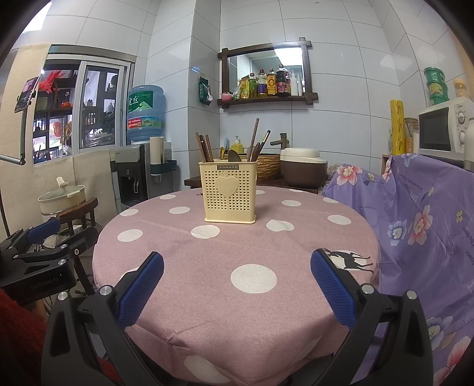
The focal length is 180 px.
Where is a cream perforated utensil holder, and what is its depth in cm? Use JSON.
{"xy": [228, 191], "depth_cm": 43.9}
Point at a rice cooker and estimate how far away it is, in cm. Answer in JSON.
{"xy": [302, 168], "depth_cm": 78.0}
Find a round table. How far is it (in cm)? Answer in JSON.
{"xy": [207, 285], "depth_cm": 24.2}
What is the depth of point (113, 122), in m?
1.05
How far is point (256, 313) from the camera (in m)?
0.19
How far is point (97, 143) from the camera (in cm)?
98.7
